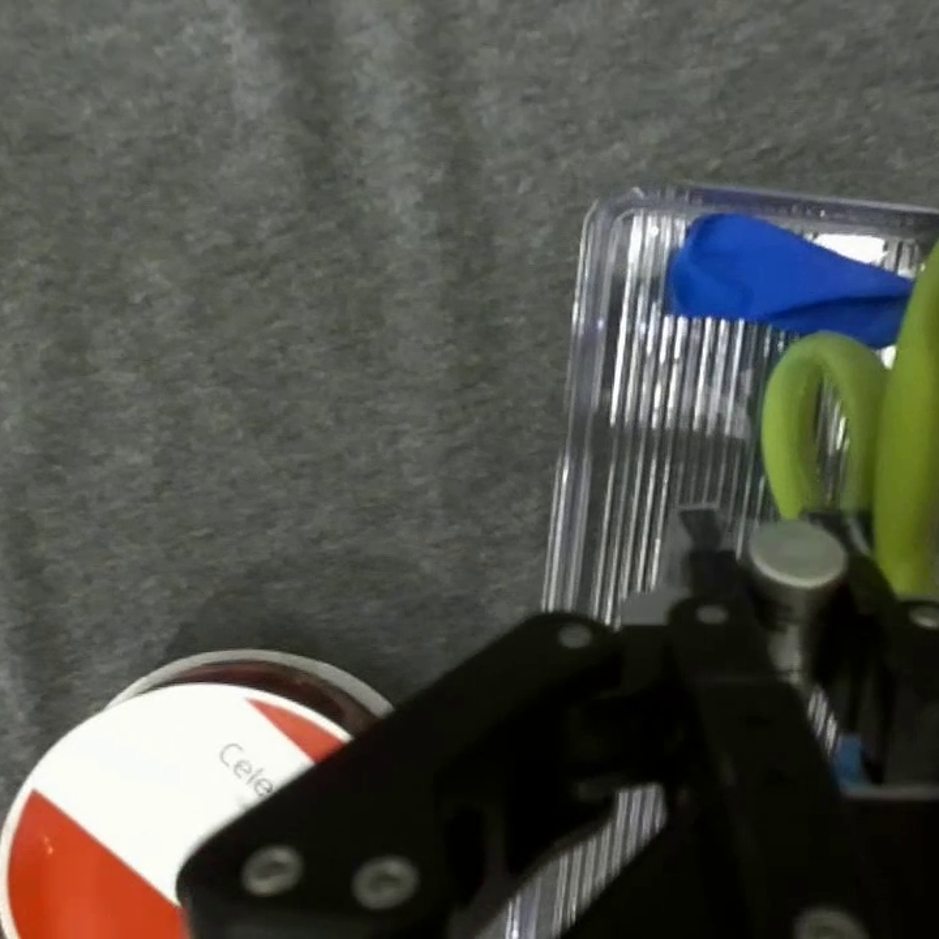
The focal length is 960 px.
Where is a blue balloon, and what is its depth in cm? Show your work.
Pixel: (768, 274)
Endpoints: (780, 331), (796, 236)
Size in pixels = √((796 - 780)² + (331 - 236)²) = 96 px
Physical size ≈ 2.2 cm
Depth = focal length · physical size / size in pixels = 960 · 2.2 / 96 = 22.0 cm
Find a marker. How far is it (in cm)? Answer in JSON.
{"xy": [800, 557], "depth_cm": 14.4}
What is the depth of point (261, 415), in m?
0.232
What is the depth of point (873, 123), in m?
0.223
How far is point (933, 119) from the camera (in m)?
0.223
